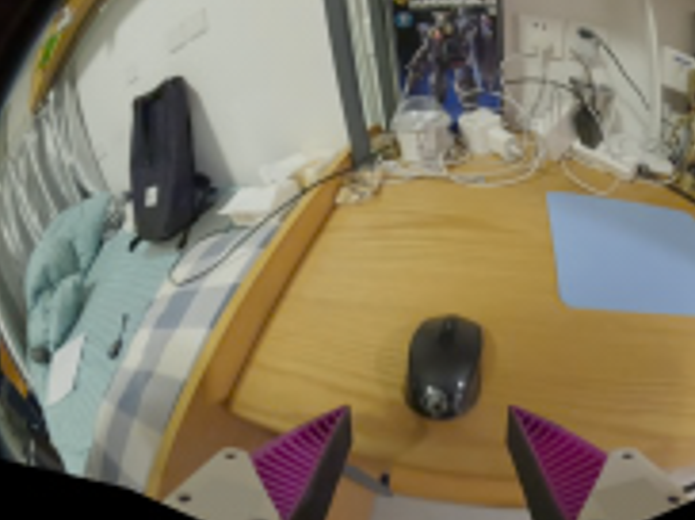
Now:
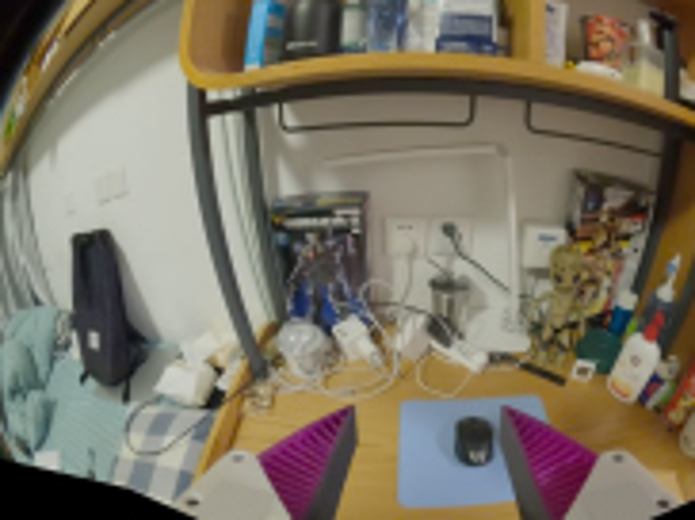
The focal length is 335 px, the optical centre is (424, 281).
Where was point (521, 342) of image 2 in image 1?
[663, 164]
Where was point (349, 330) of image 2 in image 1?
[479, 118]
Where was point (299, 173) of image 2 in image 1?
out of view
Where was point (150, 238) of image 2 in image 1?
[233, 65]
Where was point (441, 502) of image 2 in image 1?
[615, 305]
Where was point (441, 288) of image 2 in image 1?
[583, 86]
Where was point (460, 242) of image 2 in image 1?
[597, 50]
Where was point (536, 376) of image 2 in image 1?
[684, 199]
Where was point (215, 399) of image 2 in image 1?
hidden
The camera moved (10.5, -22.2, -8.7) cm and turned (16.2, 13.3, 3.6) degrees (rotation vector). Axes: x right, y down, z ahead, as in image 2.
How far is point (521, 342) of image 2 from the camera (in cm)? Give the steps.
Same point in image 1: (663, 164)
Lens distortion: too large to triangulate
Depth by eye: about 70.3 cm
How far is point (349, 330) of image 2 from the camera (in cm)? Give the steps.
Same point in image 1: (479, 118)
Lens distortion: too large to triangulate
Depth by eye: about 66.8 cm
